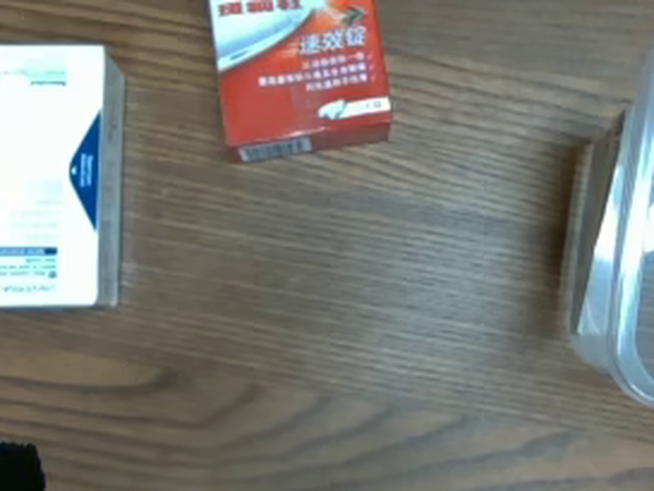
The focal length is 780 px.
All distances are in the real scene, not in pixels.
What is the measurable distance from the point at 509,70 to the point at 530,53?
0.014 m

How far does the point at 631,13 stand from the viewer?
0.362 m

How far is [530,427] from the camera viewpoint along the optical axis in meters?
0.343

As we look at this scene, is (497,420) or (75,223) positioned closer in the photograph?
(75,223)

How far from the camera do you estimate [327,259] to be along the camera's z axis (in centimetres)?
35.3

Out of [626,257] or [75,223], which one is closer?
[626,257]

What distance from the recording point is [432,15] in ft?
1.192

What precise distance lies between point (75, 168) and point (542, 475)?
0.237 m

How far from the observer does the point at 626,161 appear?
0.866ft

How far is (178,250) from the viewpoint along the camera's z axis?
354 millimetres

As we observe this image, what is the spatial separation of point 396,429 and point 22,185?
0.608 feet

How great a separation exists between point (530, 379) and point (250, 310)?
12.9cm

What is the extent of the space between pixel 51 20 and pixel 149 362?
0.534 ft

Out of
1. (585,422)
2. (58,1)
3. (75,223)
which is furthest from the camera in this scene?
(58,1)

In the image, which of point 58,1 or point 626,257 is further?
point 58,1

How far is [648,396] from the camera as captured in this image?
27.2 cm

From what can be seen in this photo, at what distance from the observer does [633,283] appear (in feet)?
0.861

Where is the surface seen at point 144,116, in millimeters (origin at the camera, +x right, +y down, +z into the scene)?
(-81, -59, 361)

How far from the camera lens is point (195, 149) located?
14.13 inches

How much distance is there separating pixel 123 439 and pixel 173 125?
0.139m

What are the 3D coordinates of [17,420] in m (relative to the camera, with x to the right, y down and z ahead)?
(-0.130, 0.074, 0.349)

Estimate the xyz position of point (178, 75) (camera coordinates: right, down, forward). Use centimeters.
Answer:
(-6.7, -7.8, 36.3)

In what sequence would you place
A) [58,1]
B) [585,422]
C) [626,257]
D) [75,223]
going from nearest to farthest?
1. [626,257]
2. [75,223]
3. [585,422]
4. [58,1]
